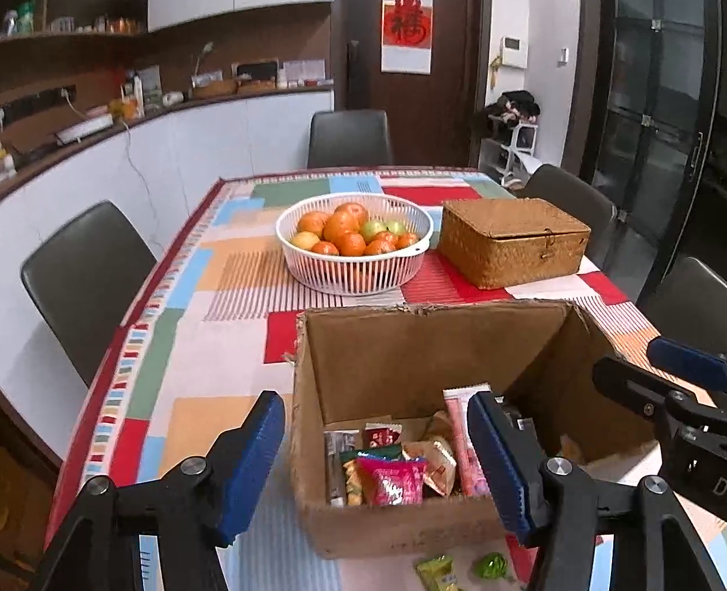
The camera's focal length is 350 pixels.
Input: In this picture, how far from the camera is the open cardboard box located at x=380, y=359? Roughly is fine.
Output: 285 mm
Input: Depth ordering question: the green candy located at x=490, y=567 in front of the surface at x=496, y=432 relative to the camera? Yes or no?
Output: no
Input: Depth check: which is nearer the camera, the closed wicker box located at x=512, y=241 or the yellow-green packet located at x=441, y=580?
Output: the yellow-green packet
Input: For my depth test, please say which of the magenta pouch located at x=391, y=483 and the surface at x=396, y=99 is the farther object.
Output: the surface at x=396, y=99
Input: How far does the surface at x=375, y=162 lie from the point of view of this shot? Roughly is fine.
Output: 1575 mm
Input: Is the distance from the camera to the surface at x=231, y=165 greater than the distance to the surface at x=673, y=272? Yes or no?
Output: yes
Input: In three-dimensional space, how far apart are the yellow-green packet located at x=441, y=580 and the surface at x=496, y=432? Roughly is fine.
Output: 214 mm
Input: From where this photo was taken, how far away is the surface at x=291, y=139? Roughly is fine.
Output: 1751 mm
